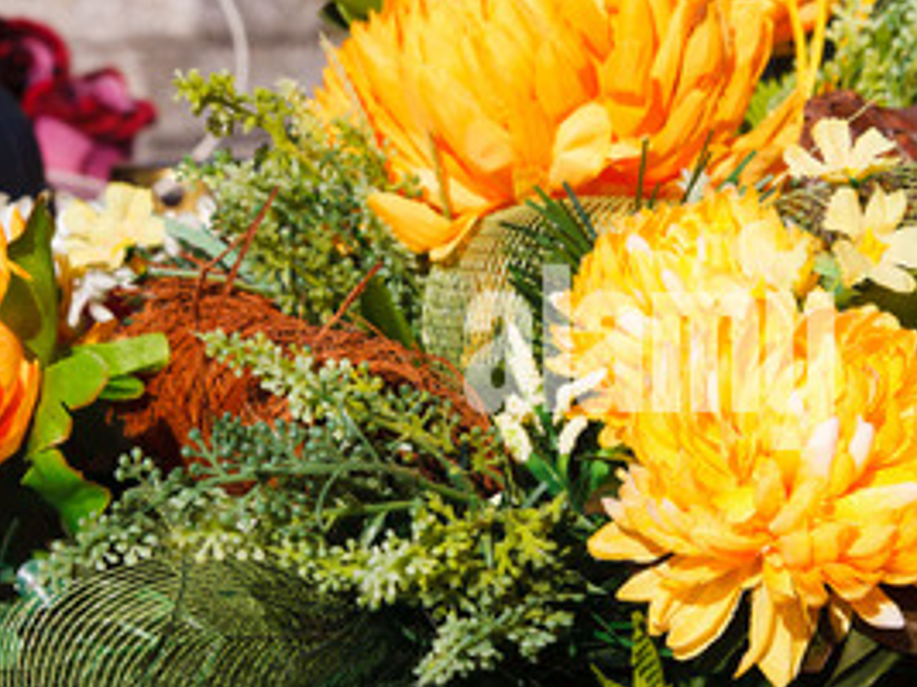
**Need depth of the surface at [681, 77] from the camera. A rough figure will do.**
58 cm

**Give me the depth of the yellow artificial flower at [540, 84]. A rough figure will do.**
57 cm

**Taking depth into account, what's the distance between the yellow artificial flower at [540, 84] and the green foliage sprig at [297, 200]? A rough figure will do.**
7 cm

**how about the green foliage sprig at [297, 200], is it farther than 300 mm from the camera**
yes

